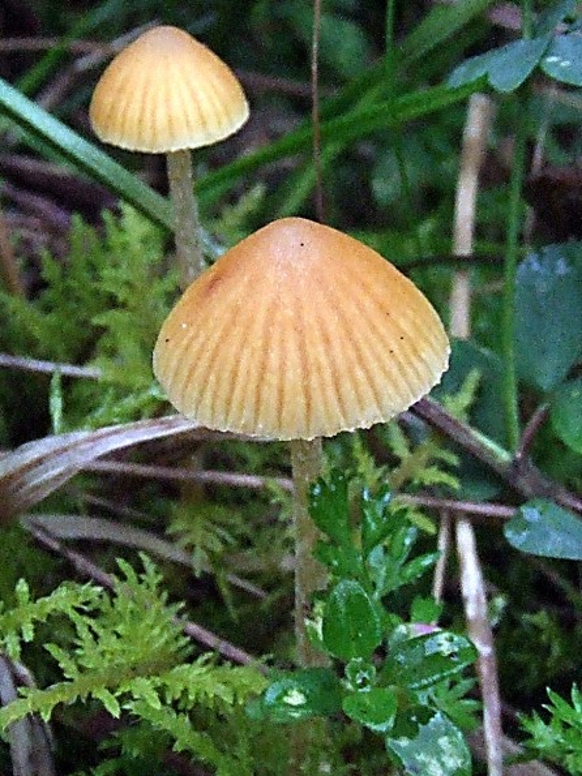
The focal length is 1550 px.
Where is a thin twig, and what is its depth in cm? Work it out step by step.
Pixel: (283, 484)
Edges: (88, 464), (514, 511)
Size in the image = √((514 - 88)² + (511 - 464)²) = 429 px
Real size ≈ 3.5 cm
Distance from the camera = focal length · real size / size in the image = 1550 · 3.5 / 429 = 12.6 cm
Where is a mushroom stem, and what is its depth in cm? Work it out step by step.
Pixel: (304, 545)
Edges: (304, 441), (307, 665)
Size in the image = √((307 - 304)² + (665 - 441)²) = 224 px
Real size ≈ 1.6 cm
Distance from the camera = focal length · real size / size in the image = 1550 · 1.6 / 224 = 11.1 cm
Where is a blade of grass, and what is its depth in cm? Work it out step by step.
Pixel: (338, 131)
Edges: (197, 188), (479, 81)
Size in the image = √((479 - 197)² + (188 - 81)²) = 302 px
Real size ≈ 2.6 cm
Distance from the camera = focal length · real size / size in the image = 1550 · 2.6 / 302 = 13.3 cm
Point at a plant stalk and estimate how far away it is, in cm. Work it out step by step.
Pixel: (512, 279)
Edges: (512, 451), (522, 99)
Size in the image = √((522 - 512)² + (451 - 99)²) = 352 px
Real size ≈ 2.8 cm
Distance from the camera = focal length · real size / size in the image = 1550 · 2.8 / 352 = 12.3 cm
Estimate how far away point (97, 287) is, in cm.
14.8
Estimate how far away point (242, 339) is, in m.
0.095
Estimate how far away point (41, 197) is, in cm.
17.3
